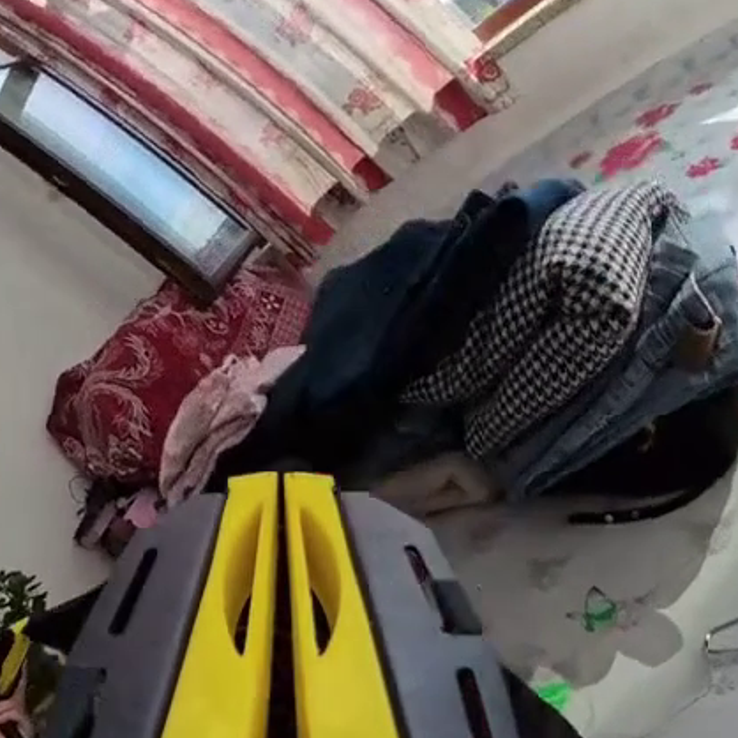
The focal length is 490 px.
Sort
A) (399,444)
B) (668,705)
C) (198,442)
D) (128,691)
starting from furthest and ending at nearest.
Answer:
(198,442) → (399,444) → (668,705) → (128,691)

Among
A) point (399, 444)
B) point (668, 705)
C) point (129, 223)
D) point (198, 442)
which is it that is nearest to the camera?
point (668, 705)

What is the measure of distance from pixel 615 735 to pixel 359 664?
0.435 meters

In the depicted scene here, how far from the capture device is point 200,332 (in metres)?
1.716

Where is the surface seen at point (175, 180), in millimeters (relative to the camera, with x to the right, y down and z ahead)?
(-742, -798, 1891)

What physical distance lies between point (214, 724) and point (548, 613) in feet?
1.736

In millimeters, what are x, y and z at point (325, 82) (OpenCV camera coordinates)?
(-99, -952, 1542)

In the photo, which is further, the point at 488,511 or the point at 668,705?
the point at 488,511

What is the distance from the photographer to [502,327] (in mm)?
488

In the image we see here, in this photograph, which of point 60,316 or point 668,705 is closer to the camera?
point 668,705

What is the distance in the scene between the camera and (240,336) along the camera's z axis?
1.788m

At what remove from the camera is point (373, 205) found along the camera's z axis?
1.794 m

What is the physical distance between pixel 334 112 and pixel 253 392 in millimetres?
1200

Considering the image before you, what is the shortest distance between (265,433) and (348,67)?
51.49 inches

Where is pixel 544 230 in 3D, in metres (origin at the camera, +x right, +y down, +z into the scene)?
(0.161, -0.129, 0.447)

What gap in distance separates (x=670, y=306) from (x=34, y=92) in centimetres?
227.9

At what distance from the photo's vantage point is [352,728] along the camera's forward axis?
5.5 centimetres

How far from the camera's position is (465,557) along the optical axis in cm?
63.1

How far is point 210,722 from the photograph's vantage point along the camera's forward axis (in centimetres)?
5.3

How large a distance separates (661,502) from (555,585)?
15.0 cm

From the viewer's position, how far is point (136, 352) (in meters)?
1.550

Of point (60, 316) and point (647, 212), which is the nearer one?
point (647, 212)

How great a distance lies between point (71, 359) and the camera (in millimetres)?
1736
